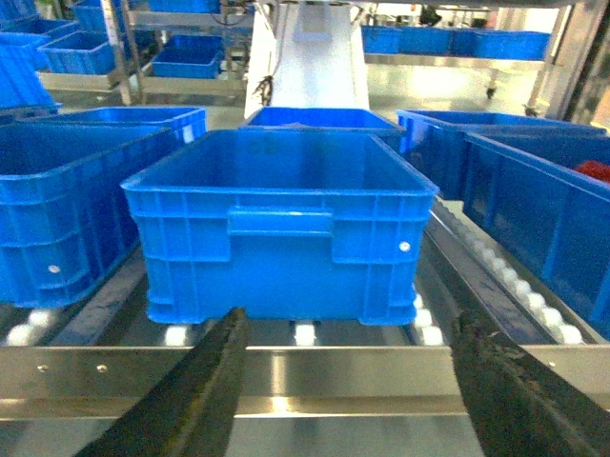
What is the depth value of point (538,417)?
~6.8 cm
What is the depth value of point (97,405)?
~40.1 cm
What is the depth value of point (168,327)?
~43.8 cm
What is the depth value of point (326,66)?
~137.6 cm
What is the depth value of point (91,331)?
~39.2 cm
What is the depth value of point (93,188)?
~49.1 cm
